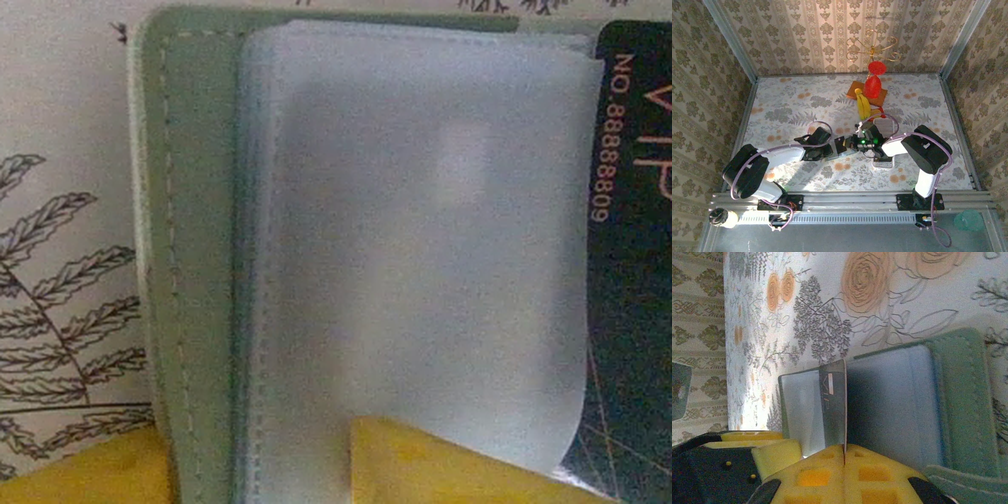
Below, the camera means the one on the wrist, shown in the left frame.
viewer distance to the sage-green card holder near x=190, y=313 ... 8.6 cm
the sage-green card holder near x=190, y=313 alignment move from the gripper's centerline ... 1.0 cm to the left, 2.3 cm up
